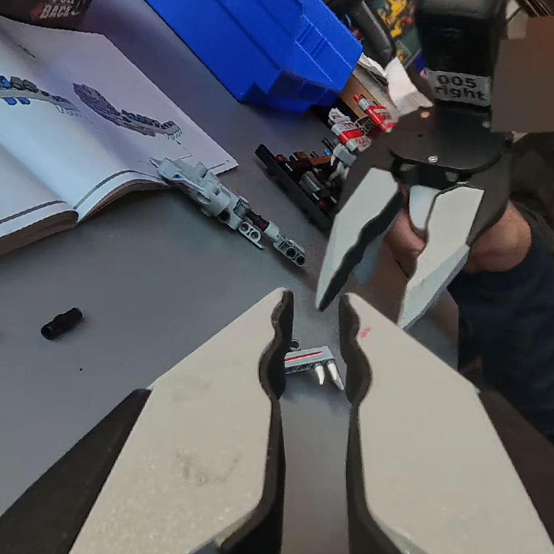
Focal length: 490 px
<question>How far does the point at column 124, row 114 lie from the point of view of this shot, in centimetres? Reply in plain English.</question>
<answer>The z-distance from the camera to the point at column 124, row 114 is 33.1 cm.</answer>
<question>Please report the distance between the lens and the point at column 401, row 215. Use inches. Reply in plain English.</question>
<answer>From the lens, the point at column 401, row 215 is about 13.4 in away.</answer>
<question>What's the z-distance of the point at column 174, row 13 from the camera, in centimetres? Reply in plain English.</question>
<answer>Measured from the camera, the point at column 174, row 13 is 51.4 cm away.</answer>
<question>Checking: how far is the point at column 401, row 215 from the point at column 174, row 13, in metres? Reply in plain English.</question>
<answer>From the point at column 401, row 215 to the point at column 174, row 13 it is 0.318 m.</answer>
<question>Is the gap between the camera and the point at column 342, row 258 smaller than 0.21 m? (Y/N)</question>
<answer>N.</answer>
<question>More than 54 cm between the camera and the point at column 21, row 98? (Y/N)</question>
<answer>N.</answer>
